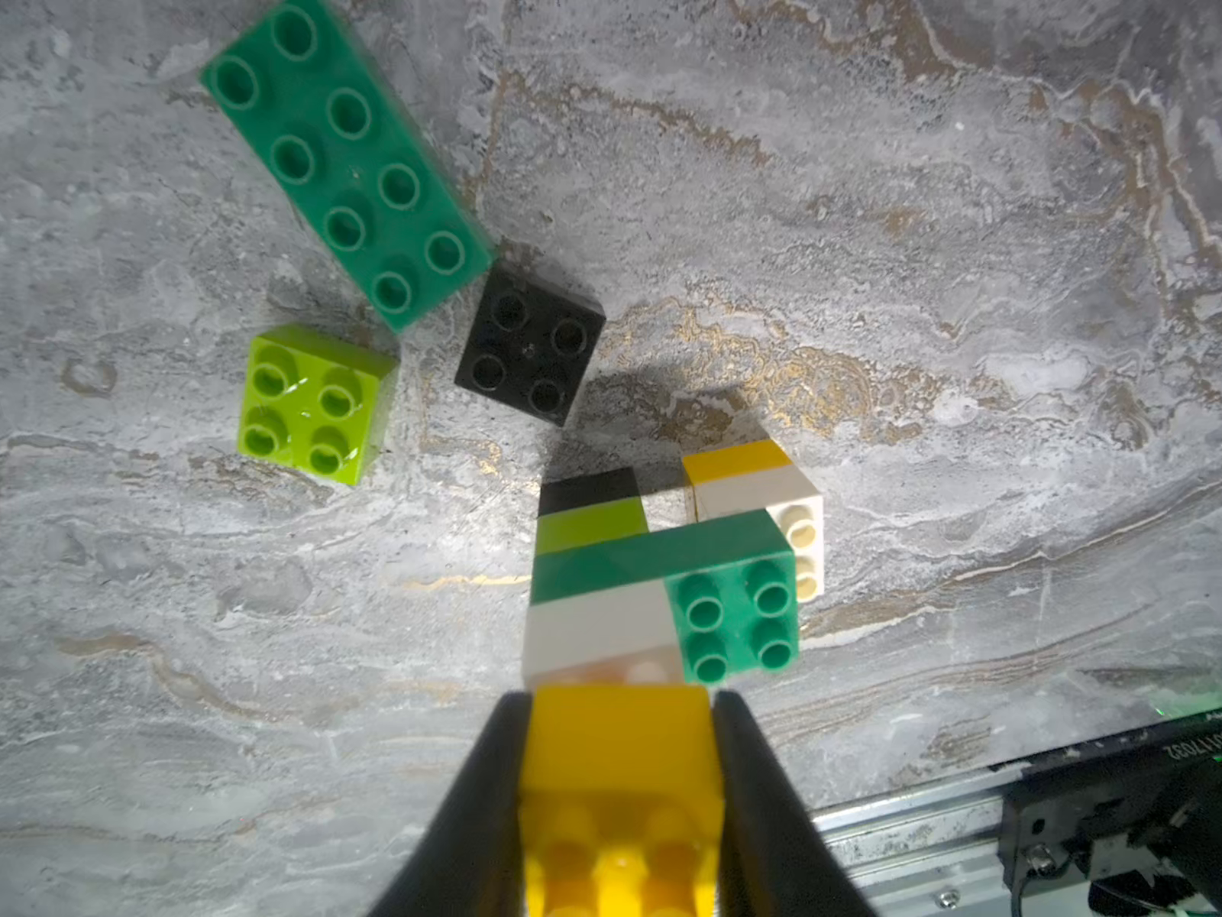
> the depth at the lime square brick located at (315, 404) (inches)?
5.3in.
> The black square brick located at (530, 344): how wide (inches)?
1.2in.
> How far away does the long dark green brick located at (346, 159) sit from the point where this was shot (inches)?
4.6in.
